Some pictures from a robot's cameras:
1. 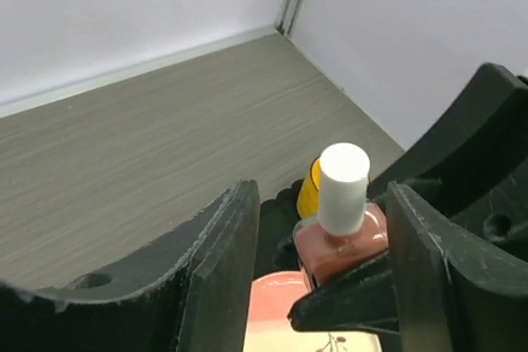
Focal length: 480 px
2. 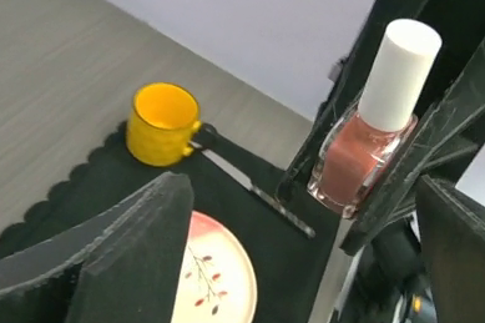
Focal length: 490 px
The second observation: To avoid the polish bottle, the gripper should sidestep left.
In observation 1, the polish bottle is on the right.
